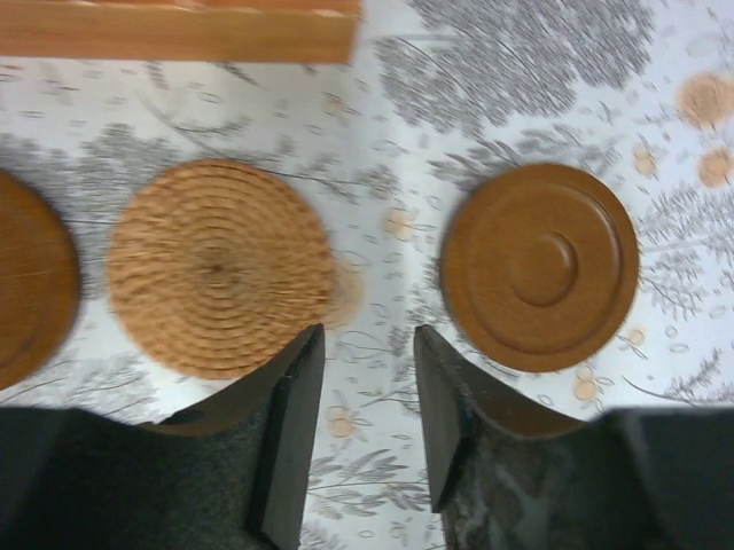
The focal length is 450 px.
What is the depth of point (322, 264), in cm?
22.3
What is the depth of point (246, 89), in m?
0.218
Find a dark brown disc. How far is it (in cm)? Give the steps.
Position in the image: (539, 262)
Endpoints: (470, 337), (613, 195)
Size in pixels = sqrt((613 - 470)**2 + (337 - 195)**2) = 202 px
Real size ~ 10.7 cm
Distance from the camera = focal length * real size / size in pixels = 450 * 10.7 / 202 = 23.8 cm
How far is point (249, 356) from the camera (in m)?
0.221
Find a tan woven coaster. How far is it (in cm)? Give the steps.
Position in the image: (220, 264)
Endpoints: (129, 331), (304, 200)
Size in pixels = sqrt((304 - 129)**2 + (331 - 200)**2) = 219 px
Real size ~ 10.5 cm
Distance from the camera = focal length * real size / size in pixels = 450 * 10.5 / 219 = 21.6 cm
